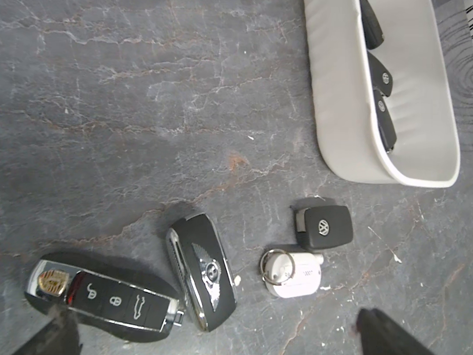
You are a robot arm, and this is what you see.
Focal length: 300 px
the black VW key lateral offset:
right by 0.089 meters
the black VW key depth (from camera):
0.248 meters
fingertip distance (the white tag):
0.147 meters
